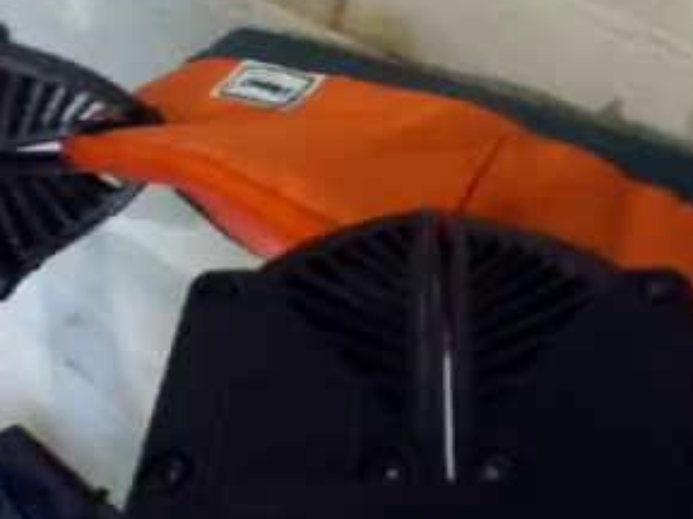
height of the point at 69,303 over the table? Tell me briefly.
Its height is 0.0 centimetres.
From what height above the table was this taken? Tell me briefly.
The camera is at 26.8 centimetres.
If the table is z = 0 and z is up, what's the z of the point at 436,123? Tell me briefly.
It's 6.4 centimetres up.
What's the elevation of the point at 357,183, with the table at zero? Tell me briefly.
Its height is 9.9 centimetres.
